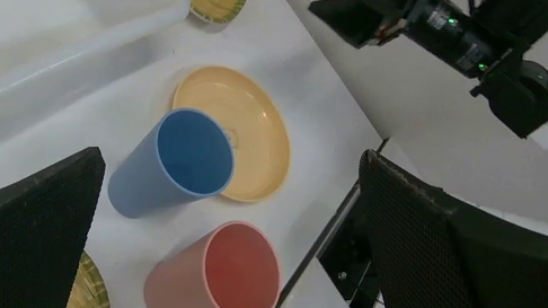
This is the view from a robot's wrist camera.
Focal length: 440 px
Does hugging the left side of the frame give less or more clearance from the blue cup at column 182, row 164 than hugging the right side? Format: JSON
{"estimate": "less"}
If a horizontal line swept down the image from its top edge, which would it touch first, the red cup at column 221, row 281 or the blue cup at column 182, row 164? Format: JSON
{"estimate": "the blue cup"}
